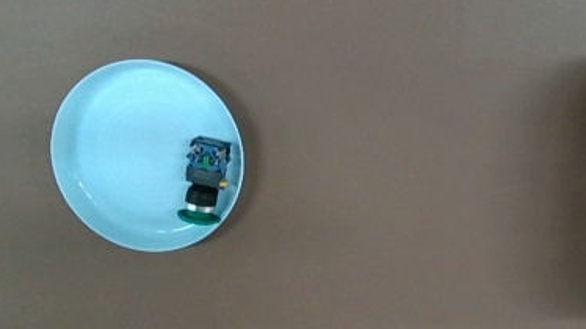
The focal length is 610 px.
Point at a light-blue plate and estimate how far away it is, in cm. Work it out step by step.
Position in the image: (132, 115)
Edge pixels: (58, 111), (236, 200)
Apparent size = sqrt((236 - 58)**2 + (200 - 111)**2) = 199 px
Real size ~ 18.7 cm
Depth = focal length * real size / apparent size = 610 * 18.7 / 199 = 57.3 cm
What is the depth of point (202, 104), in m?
0.570
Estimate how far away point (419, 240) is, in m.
0.589
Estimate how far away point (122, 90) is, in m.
0.572
